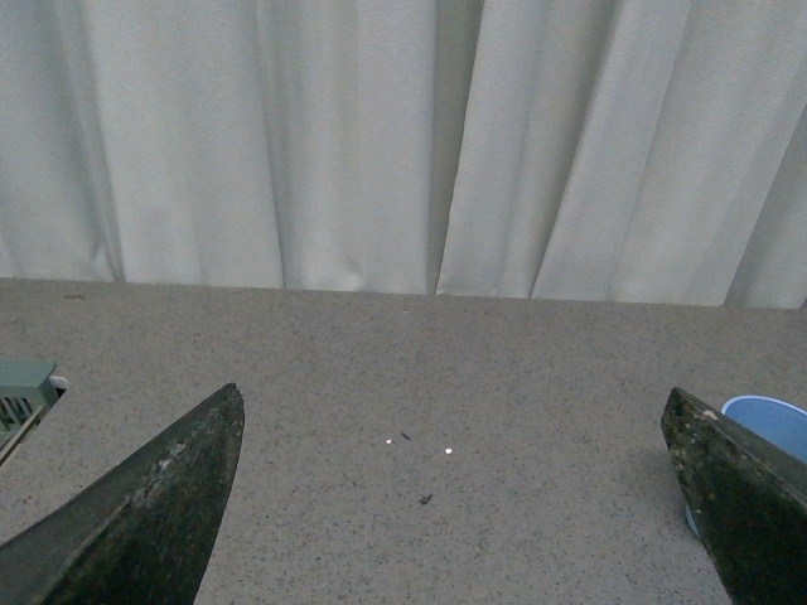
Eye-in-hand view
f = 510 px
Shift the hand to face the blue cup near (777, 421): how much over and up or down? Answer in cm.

26.6 centimetres to the right, then 18.8 centimetres down.

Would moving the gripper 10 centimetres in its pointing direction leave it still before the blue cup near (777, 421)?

Yes.

